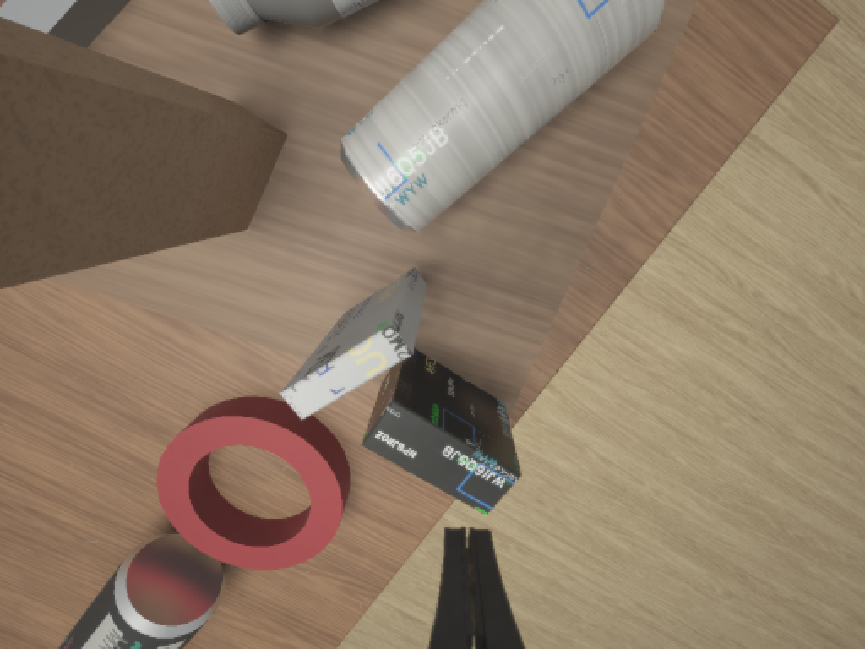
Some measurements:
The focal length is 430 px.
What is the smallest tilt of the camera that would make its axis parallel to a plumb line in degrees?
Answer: 19 deg
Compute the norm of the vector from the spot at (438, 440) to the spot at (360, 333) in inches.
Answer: 2.6 inches
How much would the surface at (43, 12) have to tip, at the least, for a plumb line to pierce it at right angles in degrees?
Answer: 0 deg
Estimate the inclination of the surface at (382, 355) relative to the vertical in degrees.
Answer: 90 deg
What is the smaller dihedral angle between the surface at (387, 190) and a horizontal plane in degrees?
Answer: 10 deg
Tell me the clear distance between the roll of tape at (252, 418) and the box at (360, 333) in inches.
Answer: 2.6 inches
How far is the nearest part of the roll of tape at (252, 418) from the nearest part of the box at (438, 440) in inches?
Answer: 2.0 inches
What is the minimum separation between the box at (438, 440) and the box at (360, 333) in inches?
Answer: 0.9 inches
